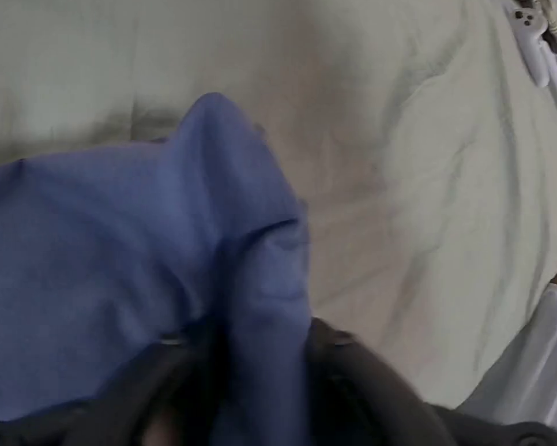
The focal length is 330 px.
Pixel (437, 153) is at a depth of 22.8cm.
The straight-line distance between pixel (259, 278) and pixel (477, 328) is 22.9cm.
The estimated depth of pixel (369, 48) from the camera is 21.4cm.
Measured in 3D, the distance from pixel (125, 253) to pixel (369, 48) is 21.2cm.
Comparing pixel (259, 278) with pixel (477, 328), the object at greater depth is pixel (477, 328).
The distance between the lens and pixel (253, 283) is 10.9cm.
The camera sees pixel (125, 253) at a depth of 12.2cm.
